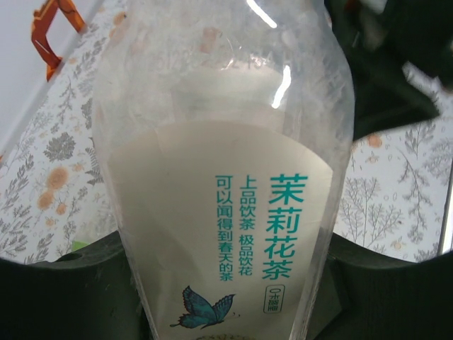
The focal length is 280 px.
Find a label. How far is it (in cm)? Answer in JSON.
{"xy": [221, 201], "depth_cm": 6.2}
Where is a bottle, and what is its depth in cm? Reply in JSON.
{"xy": [224, 100], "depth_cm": 5.6}
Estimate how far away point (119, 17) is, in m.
0.587
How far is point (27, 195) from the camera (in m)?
0.480
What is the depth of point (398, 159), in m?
0.384
